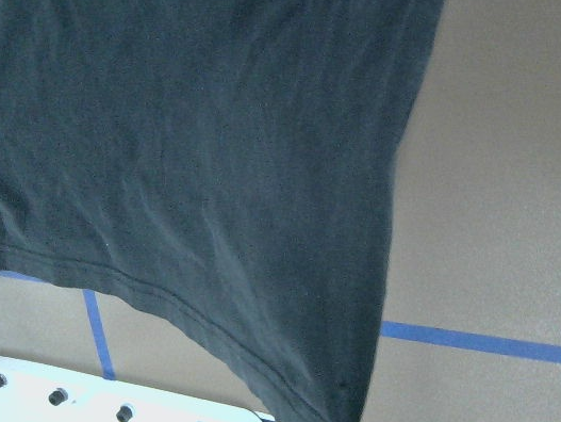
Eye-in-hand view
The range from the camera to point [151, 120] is 27 cm.
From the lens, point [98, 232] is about 31 cm away.
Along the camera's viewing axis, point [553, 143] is 20 cm out.
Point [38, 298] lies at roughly 36 cm from the camera.
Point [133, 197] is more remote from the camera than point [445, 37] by 8 cm.
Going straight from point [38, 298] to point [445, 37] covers 32 cm.
